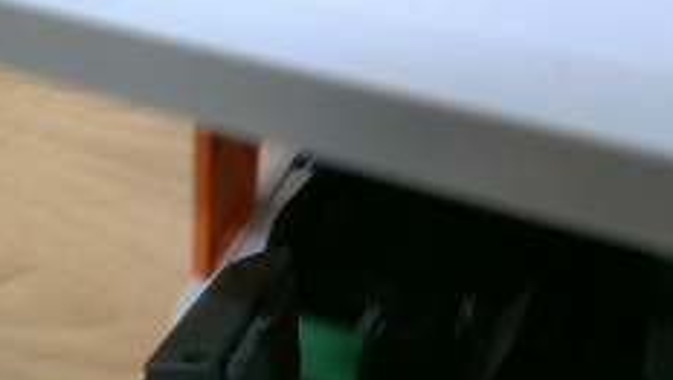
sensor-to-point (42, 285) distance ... 27 centimeters.
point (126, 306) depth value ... 26 centimeters.
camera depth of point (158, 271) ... 26 centimeters.
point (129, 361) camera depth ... 24 centimeters.
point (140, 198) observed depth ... 29 centimeters.
